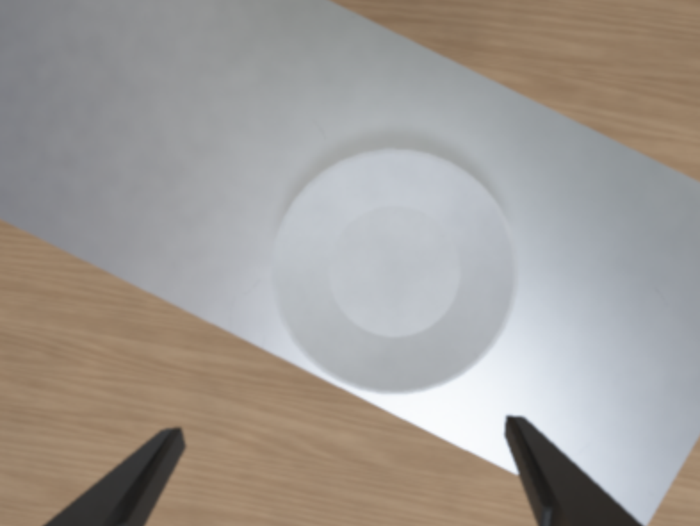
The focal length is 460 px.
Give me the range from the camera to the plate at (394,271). Roughly 340 mm from the viewpoint.
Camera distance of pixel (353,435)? 358 mm or so.
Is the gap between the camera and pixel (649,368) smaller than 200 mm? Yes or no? No.
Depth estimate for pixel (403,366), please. 334 mm, roughly.
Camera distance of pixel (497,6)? The camera is 321 mm from pixel (497,6).
